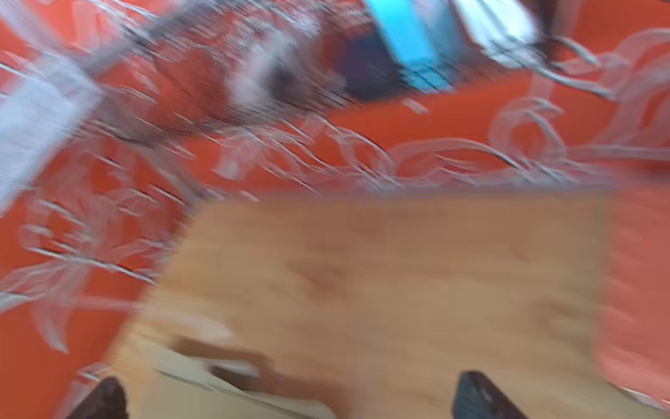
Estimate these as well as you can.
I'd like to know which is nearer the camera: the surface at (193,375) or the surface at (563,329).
The surface at (563,329).
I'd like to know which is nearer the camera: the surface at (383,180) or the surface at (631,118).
The surface at (631,118).
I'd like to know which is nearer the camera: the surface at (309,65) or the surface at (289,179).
The surface at (309,65).
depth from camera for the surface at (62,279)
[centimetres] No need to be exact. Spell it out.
Eighty centimetres.
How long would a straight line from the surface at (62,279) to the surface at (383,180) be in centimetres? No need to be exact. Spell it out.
Sixty-four centimetres.
